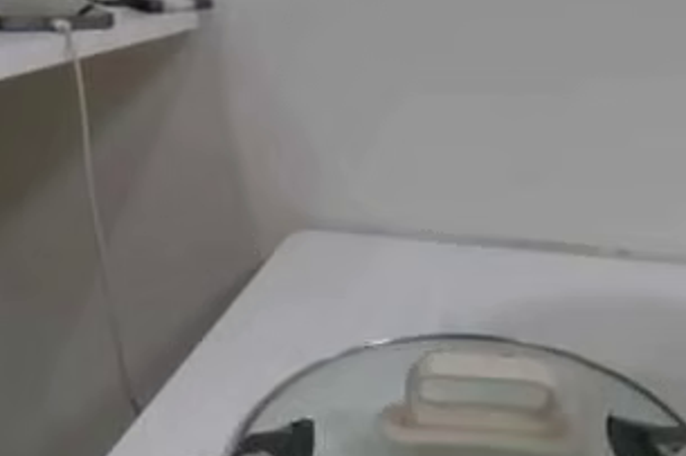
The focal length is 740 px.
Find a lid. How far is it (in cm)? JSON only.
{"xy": [455, 416], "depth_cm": 41.4}
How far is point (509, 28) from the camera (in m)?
0.662
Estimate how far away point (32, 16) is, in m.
0.524
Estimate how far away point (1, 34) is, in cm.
50.3
